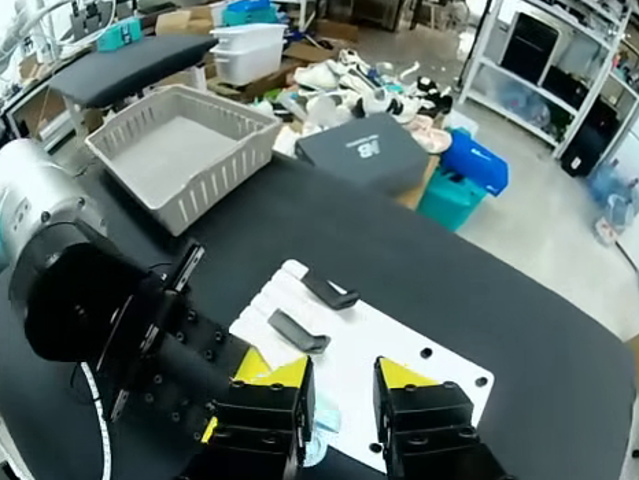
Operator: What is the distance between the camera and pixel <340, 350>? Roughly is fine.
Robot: ~30 centimetres
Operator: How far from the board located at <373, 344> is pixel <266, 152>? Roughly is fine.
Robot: ~34 centimetres
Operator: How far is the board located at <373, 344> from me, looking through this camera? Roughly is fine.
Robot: ~30 centimetres
